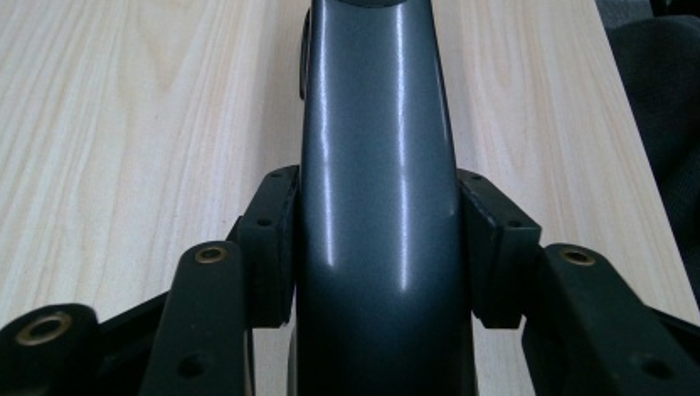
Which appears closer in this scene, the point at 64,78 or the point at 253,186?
the point at 253,186

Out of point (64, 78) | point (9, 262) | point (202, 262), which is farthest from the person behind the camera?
point (64, 78)

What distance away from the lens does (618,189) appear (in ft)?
0.565

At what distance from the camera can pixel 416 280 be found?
84mm

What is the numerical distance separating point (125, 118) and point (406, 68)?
149 mm

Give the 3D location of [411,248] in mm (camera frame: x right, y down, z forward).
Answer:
(15, 12, 86)

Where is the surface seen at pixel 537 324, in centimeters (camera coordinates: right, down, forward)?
(3.8, 2.5, 7.3)

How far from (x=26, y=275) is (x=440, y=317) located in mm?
169

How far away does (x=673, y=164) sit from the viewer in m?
0.208

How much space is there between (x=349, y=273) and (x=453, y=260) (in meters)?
0.026

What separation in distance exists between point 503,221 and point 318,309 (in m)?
0.046

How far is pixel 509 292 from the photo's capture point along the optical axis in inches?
3.16

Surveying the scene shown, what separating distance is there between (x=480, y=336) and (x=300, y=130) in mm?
122

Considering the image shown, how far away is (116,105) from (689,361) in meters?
0.222

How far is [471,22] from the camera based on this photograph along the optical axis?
20.8 cm

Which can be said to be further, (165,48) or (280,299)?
(165,48)

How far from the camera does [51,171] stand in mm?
168

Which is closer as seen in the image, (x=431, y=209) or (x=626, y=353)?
(x=626, y=353)

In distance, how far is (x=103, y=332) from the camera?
2.50 inches

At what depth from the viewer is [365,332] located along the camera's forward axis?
8.2cm

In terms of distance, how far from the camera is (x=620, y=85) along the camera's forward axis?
0.195m

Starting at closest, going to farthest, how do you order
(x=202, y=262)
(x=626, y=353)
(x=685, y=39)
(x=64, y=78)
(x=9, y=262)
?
1. (x=626, y=353)
2. (x=202, y=262)
3. (x=9, y=262)
4. (x=64, y=78)
5. (x=685, y=39)

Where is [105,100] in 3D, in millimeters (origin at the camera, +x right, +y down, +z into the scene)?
(-124, -50, 183)
